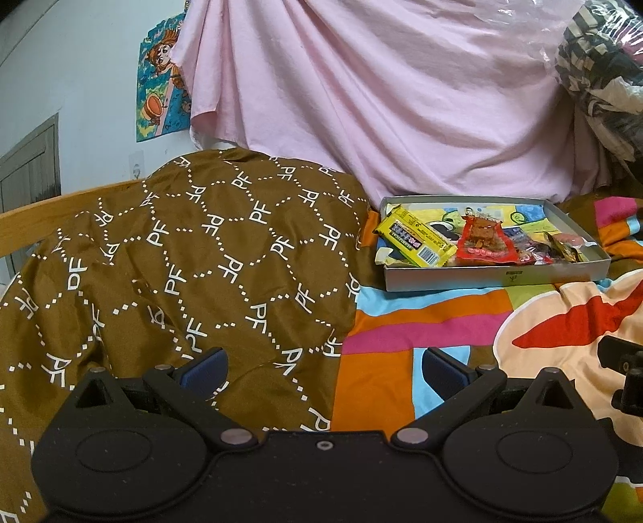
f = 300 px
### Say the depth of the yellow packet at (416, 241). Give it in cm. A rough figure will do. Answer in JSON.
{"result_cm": 38}

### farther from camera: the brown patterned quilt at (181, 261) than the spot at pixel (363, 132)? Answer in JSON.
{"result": false}

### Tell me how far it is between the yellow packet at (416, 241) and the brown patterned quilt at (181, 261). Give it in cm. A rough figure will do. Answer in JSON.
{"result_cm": 29}

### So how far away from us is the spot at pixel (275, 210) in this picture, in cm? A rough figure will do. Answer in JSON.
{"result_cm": 41}

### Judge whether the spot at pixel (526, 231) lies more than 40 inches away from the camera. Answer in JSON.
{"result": false}

